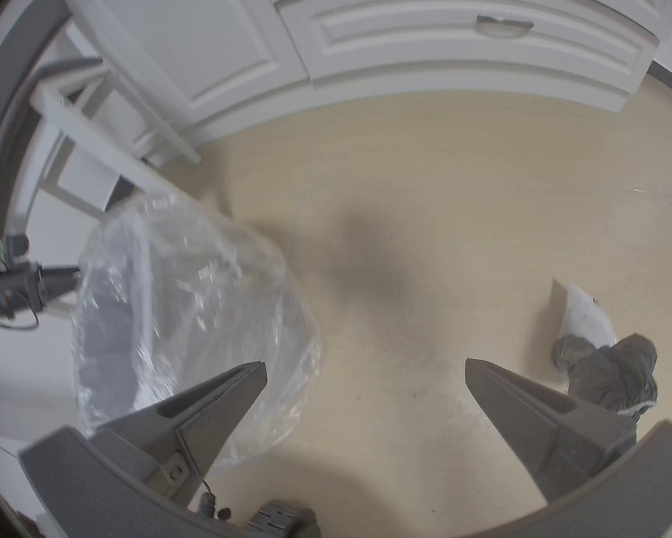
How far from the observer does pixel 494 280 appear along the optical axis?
247 mm

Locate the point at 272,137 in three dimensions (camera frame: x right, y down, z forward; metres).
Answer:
(-0.167, -0.326, 0.486)

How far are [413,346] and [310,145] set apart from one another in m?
0.43

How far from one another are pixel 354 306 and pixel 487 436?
0.26 metres

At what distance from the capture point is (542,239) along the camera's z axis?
9.08 inches

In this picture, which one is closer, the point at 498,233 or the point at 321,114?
the point at 498,233

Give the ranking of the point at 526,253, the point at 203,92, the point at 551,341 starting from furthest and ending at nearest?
the point at 203,92 > the point at 526,253 > the point at 551,341

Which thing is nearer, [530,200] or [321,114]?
[530,200]

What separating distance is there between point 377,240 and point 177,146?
24.84 inches

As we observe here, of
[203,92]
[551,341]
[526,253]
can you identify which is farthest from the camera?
[203,92]

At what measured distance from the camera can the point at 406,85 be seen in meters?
0.37

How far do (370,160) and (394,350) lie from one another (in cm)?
32.1

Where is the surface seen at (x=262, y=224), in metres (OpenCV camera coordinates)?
(-0.145, -0.084, 0.411)

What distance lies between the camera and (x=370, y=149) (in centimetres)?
37.3

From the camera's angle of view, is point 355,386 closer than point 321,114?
Yes

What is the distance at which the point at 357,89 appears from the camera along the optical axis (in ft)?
1.31

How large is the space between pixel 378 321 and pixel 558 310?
0.838 feet

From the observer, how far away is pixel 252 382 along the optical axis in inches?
3.21

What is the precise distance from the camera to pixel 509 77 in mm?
266

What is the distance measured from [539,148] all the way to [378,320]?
0.42m

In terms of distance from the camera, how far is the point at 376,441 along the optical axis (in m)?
0.25

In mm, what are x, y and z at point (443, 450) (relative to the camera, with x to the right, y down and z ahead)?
(131, 239, 213)

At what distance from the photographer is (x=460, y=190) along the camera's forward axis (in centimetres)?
29.4
